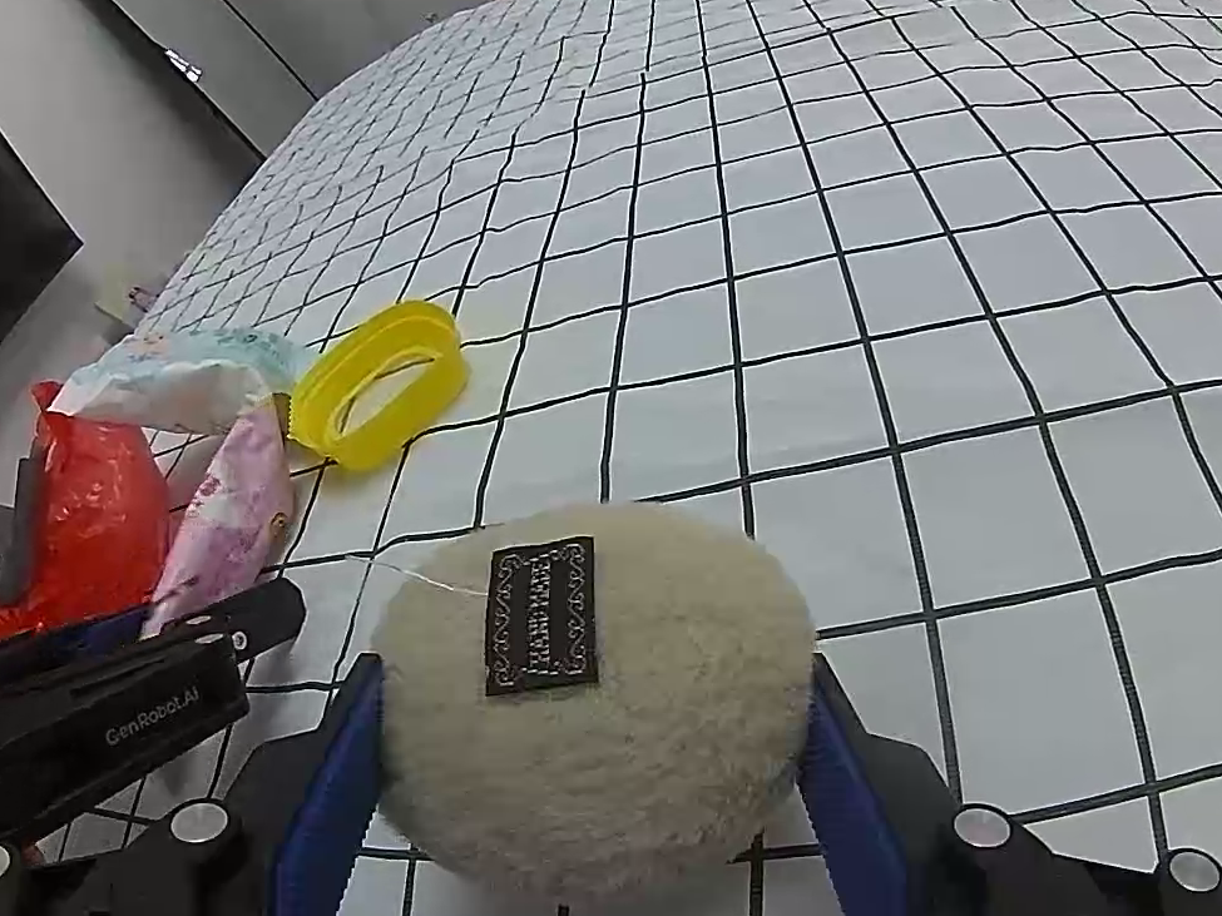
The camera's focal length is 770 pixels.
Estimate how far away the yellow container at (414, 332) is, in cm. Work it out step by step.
Physical size: about 7.1 cm
Edges: (306, 447), (455, 327)
Size in the image = sqrt((455 - 306)^2 + (447 - 327)^2) = 191 px
Depth = focal length * physical size / size in the image = 770 * 7.1 / 191 = 28.6 cm
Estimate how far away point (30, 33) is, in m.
1.216
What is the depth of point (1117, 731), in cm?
11.6
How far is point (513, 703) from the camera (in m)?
0.108
